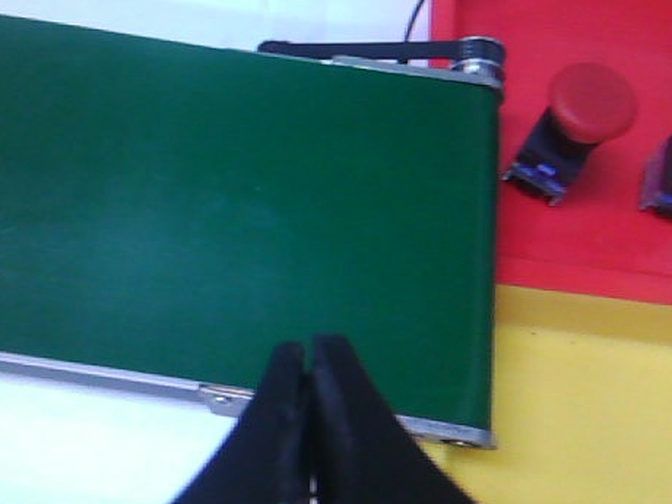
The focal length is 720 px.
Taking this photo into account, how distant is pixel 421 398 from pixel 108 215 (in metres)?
0.142

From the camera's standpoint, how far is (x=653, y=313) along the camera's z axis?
1.117ft

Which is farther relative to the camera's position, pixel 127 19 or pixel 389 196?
pixel 127 19

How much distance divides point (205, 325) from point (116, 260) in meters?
0.044

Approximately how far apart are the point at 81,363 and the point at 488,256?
0.165 m

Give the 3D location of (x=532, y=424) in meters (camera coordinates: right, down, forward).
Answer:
(0.090, 0.079, 0.345)

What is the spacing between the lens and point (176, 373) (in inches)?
10.72

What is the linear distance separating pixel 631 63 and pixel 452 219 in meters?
0.189

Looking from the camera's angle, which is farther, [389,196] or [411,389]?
[389,196]

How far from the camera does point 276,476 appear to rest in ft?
0.253

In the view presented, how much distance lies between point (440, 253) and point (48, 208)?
0.524ft

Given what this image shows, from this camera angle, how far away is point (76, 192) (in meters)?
0.290

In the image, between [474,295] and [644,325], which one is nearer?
[474,295]

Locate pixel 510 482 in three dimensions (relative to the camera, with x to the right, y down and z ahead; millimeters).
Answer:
(78, 103, 337)

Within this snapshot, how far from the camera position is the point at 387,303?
0.942 ft

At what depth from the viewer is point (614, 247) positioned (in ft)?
1.227

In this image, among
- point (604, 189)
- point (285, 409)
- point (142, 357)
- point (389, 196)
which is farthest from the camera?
point (604, 189)

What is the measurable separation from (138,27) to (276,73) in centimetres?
12.7

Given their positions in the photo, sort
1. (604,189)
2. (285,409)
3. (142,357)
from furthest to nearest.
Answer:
(604,189) > (142,357) > (285,409)

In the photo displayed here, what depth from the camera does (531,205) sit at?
1.239 ft

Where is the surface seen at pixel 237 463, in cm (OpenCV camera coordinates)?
(-1.1, 2.3, 8.0)

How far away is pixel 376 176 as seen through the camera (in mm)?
304

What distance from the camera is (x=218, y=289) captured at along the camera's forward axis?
0.927ft
